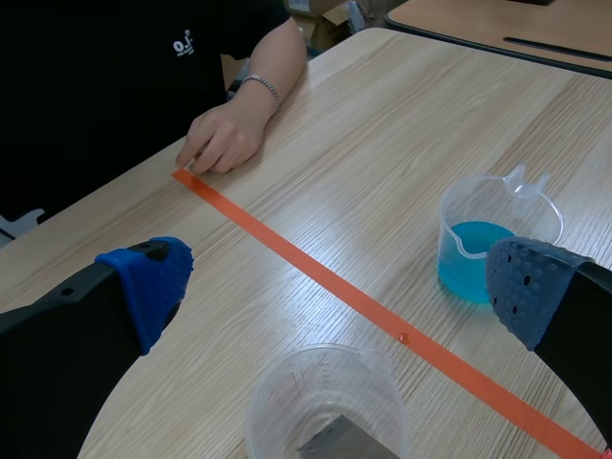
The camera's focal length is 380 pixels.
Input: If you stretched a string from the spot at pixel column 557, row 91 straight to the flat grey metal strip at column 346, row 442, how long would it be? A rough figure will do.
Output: 58cm
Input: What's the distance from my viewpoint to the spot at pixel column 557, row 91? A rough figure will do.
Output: 56cm
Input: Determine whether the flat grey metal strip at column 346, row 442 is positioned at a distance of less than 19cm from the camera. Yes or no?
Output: No
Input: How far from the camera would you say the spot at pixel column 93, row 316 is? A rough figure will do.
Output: 8cm
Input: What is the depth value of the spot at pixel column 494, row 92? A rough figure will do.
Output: 57cm
